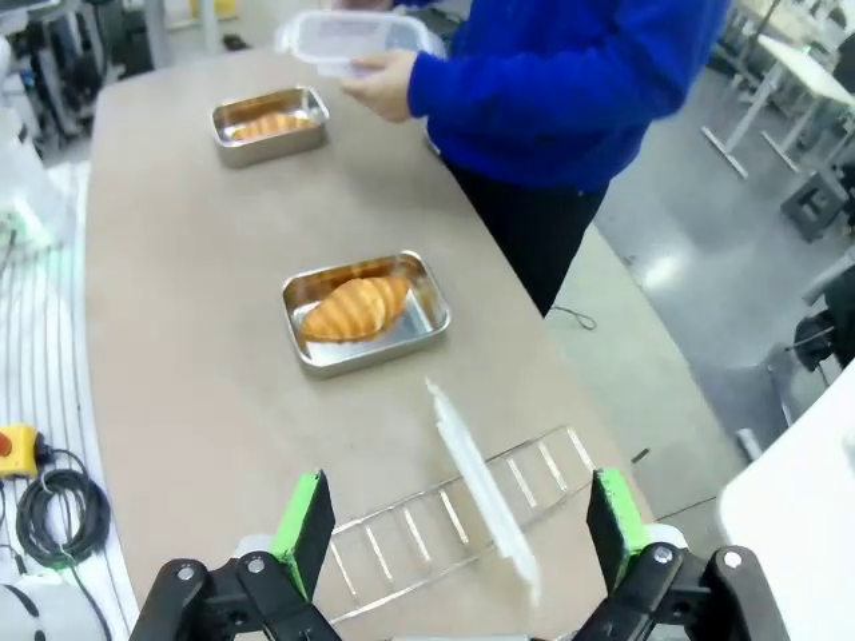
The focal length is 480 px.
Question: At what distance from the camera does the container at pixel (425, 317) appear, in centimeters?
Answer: From where the picture was taken, the container at pixel (425, 317) is about 62.6 centimeters away.

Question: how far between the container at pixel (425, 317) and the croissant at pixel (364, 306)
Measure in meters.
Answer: The direct distance between the container at pixel (425, 317) and the croissant at pixel (364, 306) works out to 0.092 meters.

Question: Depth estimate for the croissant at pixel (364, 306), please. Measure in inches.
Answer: In this image, the depth of the croissant at pixel (364, 306) is roughly 22.5 inches.

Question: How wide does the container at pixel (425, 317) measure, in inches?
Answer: The breadth of the container at pixel (425, 317) is about 4.9 inches.

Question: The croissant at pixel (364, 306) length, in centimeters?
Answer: The estimated length of the croissant at pixel (364, 306) is 11.5 centimeters.

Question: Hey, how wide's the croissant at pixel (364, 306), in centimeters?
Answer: In reality, the croissant at pixel (364, 306) is 7.4 centimeters wide.

